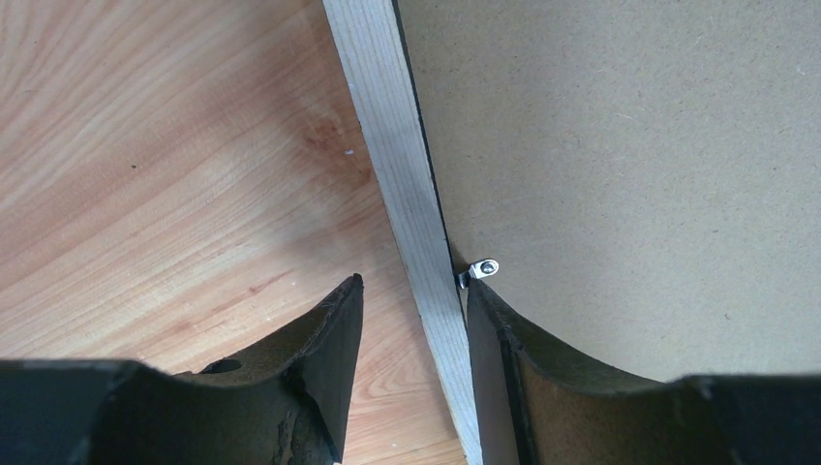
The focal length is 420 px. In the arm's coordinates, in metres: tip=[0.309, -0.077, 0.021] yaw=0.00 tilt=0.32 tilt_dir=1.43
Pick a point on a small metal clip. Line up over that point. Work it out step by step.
Small metal clip: at (483, 268)
Where the gripper would land: (414, 285)
Gap right in the image: about 0.025 m
Gap up in the image: about 0.002 m
Image right, in the arm's axes = (cos(yaw), sin(yaw)) = (cos(0.00), sin(0.00)) = (1.000, 0.000)
Image up, in the arm's axes = (-sin(yaw), cos(yaw)) = (0.000, 1.000)
Move = gap right * image right + gap up * image up = 0.025 * (1.000, 0.000) + 0.002 * (0.000, 1.000) = (0.025, 0.002) m
New position = tip + move = (0.309, -0.077) + (0.025, 0.002) = (0.334, -0.075) m
Distance to move = sqrt(0.025^2 + 0.002^2) = 0.025 m
Lined up before the move (within 0.02 m)? 0.025 >= 0.02, so no
